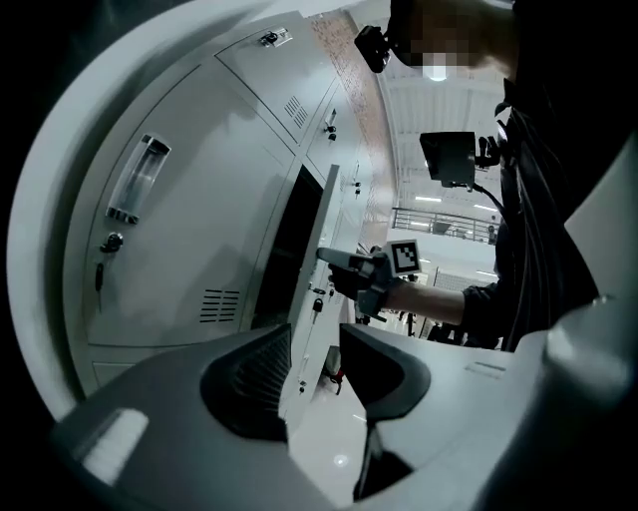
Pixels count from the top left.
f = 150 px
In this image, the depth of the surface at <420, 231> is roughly 493.4 cm.
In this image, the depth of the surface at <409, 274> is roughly 23.4 cm.
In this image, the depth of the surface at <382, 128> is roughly 252.7 cm.
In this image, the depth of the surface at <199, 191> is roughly 17.7 cm.
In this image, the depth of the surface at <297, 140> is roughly 31.4 cm.
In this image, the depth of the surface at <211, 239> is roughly 20.9 cm.
